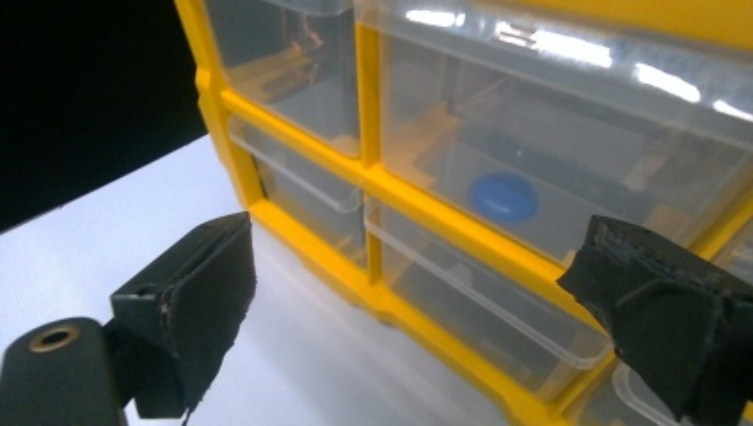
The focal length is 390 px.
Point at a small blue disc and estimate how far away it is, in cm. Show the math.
Position in the image: (503, 197)
Edge pixels: (469, 197), (537, 197)
Apparent span = 537 - 469 = 68 px
True span ≈ 2.6 cm
Distance from the camera = focal length × true span / apparent span = 390 × 2.6 / 68 = 14.9 cm
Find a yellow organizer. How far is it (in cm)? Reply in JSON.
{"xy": [388, 107], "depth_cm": 15.5}
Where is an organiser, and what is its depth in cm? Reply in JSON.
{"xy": [283, 39], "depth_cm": 17.4}
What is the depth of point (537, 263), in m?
0.141
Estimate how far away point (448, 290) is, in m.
0.198
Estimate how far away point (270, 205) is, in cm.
30.5
